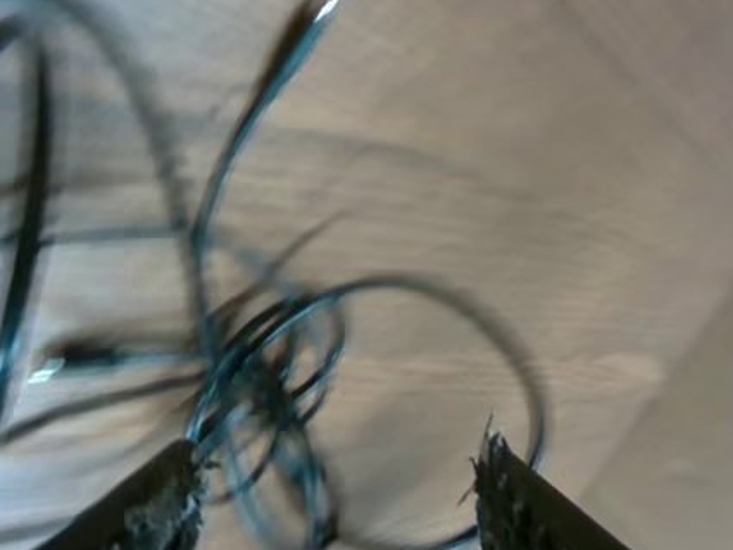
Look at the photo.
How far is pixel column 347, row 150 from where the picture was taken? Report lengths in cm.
24.0 cm
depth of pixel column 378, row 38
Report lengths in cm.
22.0 cm
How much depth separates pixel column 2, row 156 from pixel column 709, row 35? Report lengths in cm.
20.0 cm
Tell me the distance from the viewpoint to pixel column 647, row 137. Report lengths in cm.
38.5 cm
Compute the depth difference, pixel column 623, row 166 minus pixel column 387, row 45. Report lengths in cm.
16.2 cm
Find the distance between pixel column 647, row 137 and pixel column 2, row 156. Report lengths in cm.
37.7 cm
